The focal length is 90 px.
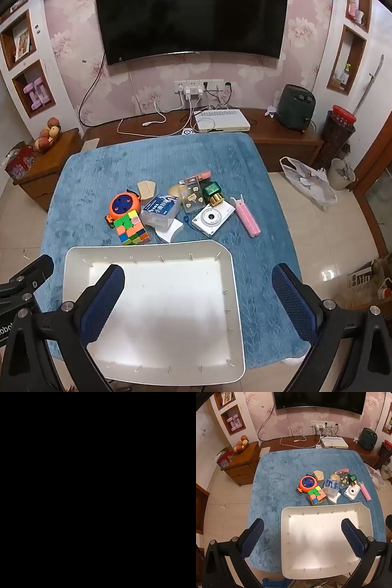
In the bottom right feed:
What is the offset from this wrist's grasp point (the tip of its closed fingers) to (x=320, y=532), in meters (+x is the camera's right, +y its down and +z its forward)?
(0.086, 0.122, 0.186)

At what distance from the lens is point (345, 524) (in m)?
0.090

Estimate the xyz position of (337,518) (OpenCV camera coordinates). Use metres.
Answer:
(0.172, 0.112, 0.329)

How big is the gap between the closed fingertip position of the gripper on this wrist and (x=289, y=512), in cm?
20.1

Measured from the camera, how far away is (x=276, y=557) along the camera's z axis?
0.287 meters

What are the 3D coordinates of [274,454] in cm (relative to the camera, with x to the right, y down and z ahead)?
(-12.1, -22.1, 54.5)

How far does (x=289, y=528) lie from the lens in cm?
33.7

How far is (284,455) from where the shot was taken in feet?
1.743

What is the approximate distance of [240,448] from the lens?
2.965ft

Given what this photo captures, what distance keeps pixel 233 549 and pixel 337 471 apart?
1.532 feet

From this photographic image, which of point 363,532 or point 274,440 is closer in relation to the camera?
point 363,532

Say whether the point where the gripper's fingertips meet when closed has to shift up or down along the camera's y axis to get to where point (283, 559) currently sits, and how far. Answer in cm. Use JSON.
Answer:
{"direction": "down", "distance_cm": 17.2}

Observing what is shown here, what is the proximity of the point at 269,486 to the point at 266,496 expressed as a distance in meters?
0.047

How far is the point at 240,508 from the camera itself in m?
1.125

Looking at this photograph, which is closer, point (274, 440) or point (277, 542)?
point (277, 542)

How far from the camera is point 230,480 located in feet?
4.564

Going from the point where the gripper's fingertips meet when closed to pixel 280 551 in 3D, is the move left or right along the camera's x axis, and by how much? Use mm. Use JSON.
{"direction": "left", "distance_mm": 68}

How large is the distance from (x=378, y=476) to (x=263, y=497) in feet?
4.931

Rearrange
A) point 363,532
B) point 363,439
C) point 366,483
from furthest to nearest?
point 363,439
point 366,483
point 363,532

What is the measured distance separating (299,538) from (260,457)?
3.352 ft

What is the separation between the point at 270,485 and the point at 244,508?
0.917 metres

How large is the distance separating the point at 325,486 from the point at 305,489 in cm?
8.4

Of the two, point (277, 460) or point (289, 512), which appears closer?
point (289, 512)

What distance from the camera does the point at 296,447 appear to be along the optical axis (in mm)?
1017

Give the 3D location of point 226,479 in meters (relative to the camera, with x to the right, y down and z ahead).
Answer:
(-1.287, -0.199, 1.423)

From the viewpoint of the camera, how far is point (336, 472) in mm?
408

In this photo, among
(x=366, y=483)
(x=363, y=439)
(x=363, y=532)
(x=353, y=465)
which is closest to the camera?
(x=363, y=532)
